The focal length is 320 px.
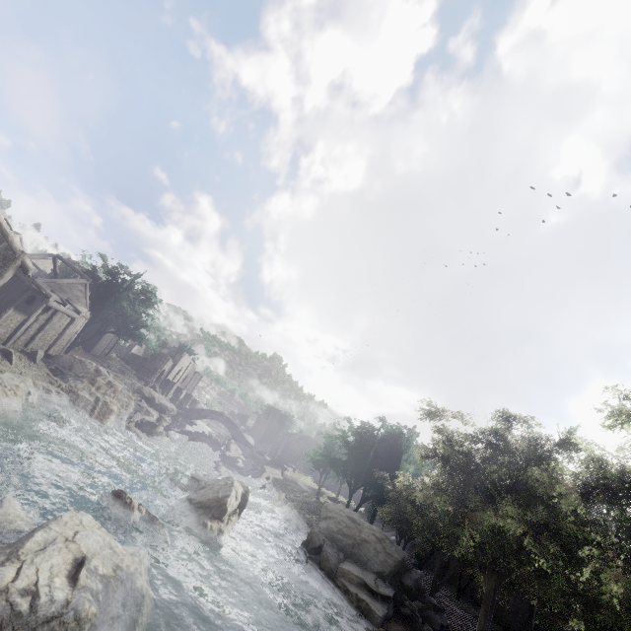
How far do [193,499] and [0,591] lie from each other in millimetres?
12749

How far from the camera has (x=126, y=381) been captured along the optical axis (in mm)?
40438

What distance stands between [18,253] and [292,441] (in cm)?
5090

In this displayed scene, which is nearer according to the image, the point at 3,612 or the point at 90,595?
the point at 3,612

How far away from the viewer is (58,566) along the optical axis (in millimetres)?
8469

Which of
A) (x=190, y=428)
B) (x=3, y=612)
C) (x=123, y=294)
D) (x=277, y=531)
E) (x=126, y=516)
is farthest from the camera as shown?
(x=190, y=428)

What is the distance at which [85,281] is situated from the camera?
107 ft

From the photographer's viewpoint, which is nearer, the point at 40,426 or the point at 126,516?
the point at 126,516

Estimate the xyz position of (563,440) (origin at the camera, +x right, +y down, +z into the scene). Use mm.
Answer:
(12624, 6350, 16062)

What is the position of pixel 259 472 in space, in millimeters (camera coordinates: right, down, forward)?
(-8326, 23504, 47156)

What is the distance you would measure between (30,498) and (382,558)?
67.0ft

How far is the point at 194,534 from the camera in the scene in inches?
648

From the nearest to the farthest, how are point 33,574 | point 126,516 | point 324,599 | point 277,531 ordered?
point 33,574 < point 126,516 < point 324,599 < point 277,531

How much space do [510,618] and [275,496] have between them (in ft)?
78.8

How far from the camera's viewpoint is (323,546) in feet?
68.1

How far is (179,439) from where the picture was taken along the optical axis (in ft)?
132

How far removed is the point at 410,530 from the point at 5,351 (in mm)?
34051

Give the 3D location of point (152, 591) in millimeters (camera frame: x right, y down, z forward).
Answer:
(-5915, 9990, 11438)

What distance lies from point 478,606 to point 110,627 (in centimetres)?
3649

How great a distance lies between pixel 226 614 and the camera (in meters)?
13.3

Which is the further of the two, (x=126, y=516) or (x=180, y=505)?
(x=180, y=505)

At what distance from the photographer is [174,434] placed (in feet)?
133

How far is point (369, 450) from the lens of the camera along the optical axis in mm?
35375
